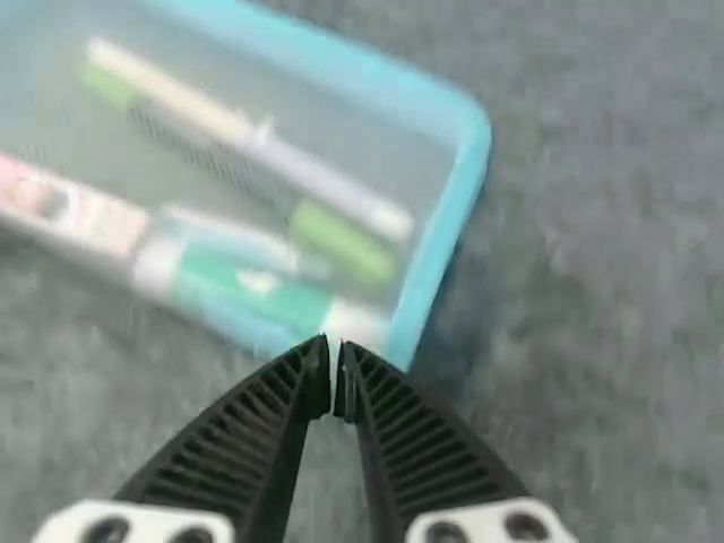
Q1. Quick one: the point at [29, 414] nearer the lens than the point at [377, 65]? True or false?
A1. true

Q2. How much more distant than the point at [561, 440] is the point at [28, 57]? Tell me briefly.
A2. Roughly 1.4 inches farther from the camera.

Q3. Estimate how far from the lens the point at [602, 258] is. Tell me briefly.
A3. The depth is 7.9 inches.

Q4. So how far away from us is the point at [214, 85] in this picture? Tell me briefly.
A4. The depth is 8.3 inches.

Q5. Depth of the point at [597, 289] from the viewer? Tell me briefly.
A5. 7.6 inches.

